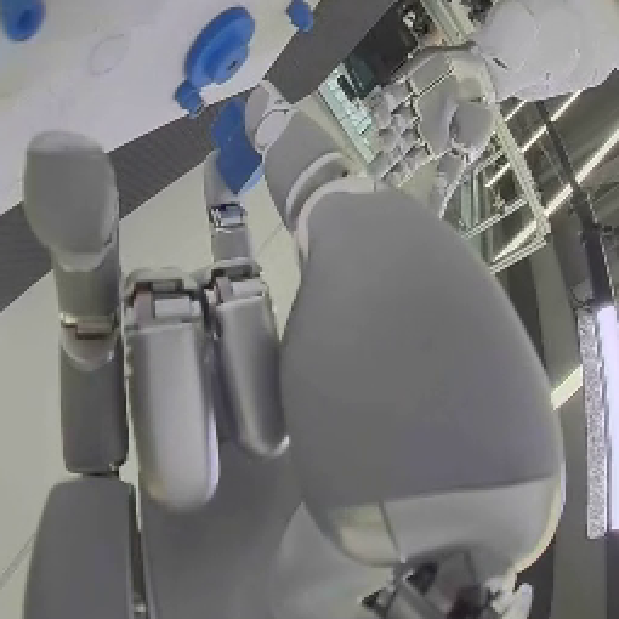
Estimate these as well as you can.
dist pixel (593, 236) to pixel (207, 1), in centimetres? A rough figure will do. Number only.
81
Is pixel (588, 394) nearer the camera than pixel (207, 1) is? (yes/no)
No.
What's the camera depth reading for pixel (214, 93), in centimetres? A rough figure will do. Number only.
27
What's the range from the camera to pixel (593, 236), in centimetres? A rough figure will do. Number only.
56
Is it more than 30 cm from the camera to pixel (95, 95)? (yes/no)
No.
Is it the case that pixel (559, 314) lies farther from the camera than pixel (207, 44)? (yes/no)
Yes.
